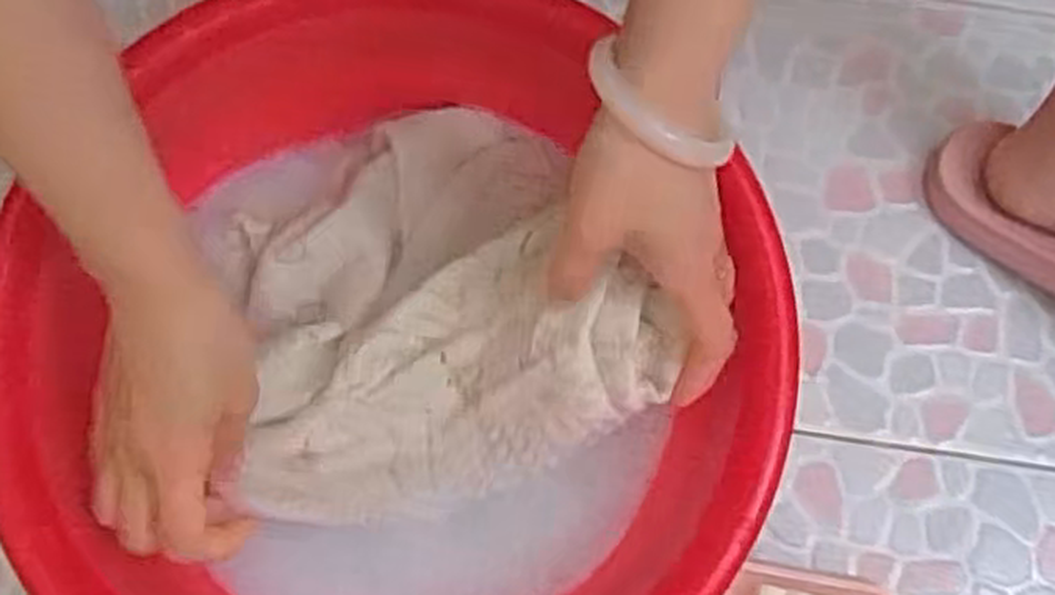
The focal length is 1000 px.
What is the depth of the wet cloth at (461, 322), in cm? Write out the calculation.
Opposite edges: (246, 310), (673, 310)
Actual size ~ 21.6 cm
Size in pixels = 673 - 246 = 427 px
Depth = focal length * actual size / size in pixels = 1000 * 21.6 / 427 = 50.6 cm
